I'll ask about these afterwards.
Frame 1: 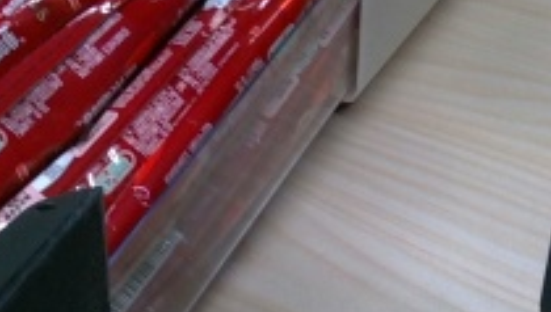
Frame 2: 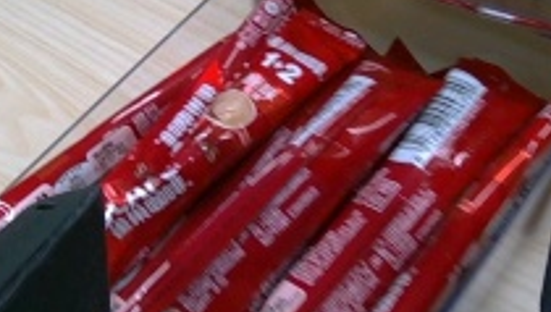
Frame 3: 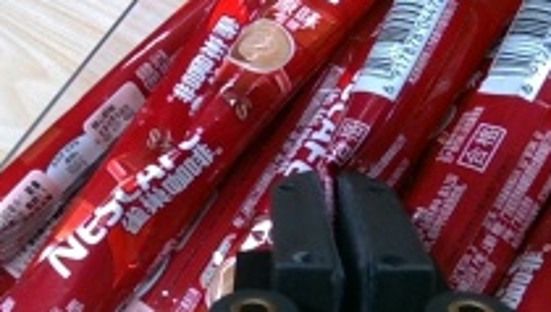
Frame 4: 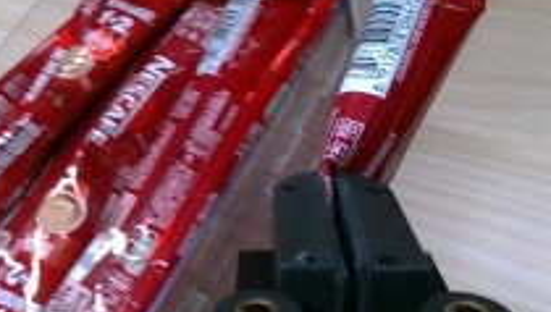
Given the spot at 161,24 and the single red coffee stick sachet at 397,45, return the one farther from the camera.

It's the spot at 161,24.

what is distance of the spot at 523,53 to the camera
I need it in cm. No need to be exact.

25 centimeters from the camera.

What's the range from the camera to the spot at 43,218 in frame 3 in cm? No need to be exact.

Roughly 13 centimeters.

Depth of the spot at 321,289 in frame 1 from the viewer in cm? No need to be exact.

Maybe 19 centimeters.

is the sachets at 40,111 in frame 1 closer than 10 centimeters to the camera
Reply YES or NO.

NO

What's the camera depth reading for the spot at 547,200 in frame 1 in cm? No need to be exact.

I'd estimate 21 centimeters.

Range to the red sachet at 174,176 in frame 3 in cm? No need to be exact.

The red sachet at 174,176 in frame 3 sits about 11 centimeters away.

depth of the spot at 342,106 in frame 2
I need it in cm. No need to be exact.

16 centimeters from the camera.

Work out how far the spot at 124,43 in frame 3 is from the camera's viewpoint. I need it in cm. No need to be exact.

Approximately 24 centimeters.

